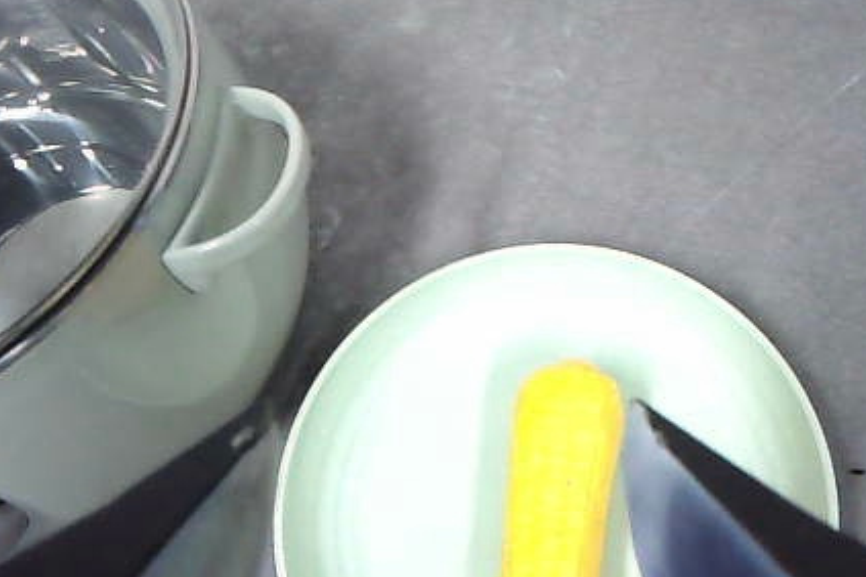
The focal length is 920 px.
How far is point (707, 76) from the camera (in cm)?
43.7
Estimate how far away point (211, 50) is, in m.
0.323
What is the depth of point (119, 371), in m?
0.297
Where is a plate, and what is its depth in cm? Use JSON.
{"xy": [394, 494], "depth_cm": 36.0}
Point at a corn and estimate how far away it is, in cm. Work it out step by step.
Pixel: (559, 528)
Edge pixels: (502, 543), (604, 555)
Span in the image = sqrt((604 - 502)^2 + (555 - 543)^2) = 103 px
Physical span: about 3.4 cm
Distance = focal length * physical span / span in the image = 920 * 3.4 / 103 = 30.4 cm
